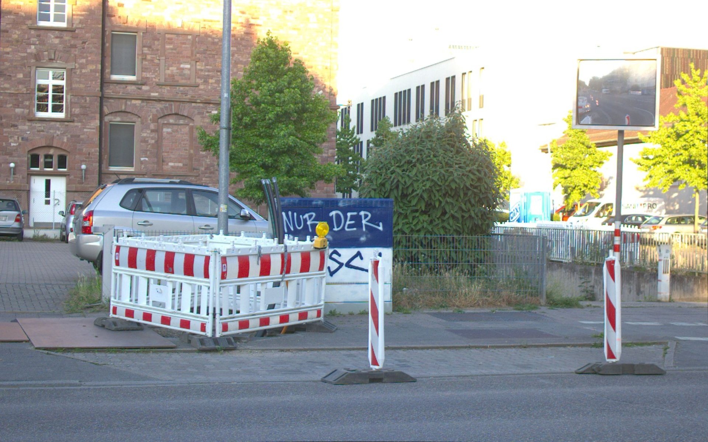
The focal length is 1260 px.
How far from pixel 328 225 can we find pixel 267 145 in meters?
31.7

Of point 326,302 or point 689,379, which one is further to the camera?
point 326,302

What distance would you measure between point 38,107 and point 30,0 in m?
4.33

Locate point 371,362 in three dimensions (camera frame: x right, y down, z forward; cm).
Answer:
(21, 152, 1321)

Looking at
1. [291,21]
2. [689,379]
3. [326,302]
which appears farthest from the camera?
[291,21]

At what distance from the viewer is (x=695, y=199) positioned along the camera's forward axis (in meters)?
65.1

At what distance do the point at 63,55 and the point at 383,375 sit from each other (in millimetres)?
42807

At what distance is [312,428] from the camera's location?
29.1ft

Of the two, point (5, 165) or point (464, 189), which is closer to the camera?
point (464, 189)

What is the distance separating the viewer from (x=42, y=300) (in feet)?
58.0

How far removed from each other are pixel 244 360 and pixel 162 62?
138ft

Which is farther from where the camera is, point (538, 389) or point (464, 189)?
point (464, 189)

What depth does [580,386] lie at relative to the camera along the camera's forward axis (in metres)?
11.5

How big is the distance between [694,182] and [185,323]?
43.7m

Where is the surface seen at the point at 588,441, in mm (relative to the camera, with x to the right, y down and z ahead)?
(1569, 1478, 8364)

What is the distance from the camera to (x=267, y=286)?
17.3 metres

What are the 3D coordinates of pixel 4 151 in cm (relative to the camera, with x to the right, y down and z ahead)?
(-1435, -269, 5226)

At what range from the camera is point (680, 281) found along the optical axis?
90.4ft

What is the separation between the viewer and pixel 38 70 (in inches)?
2045

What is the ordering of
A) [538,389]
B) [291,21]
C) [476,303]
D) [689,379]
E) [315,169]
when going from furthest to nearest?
1. [291,21]
2. [315,169]
3. [476,303]
4. [689,379]
5. [538,389]

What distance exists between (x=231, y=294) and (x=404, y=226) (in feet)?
22.2

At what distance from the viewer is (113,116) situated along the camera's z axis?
53.2 m

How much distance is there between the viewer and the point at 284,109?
46.1 metres
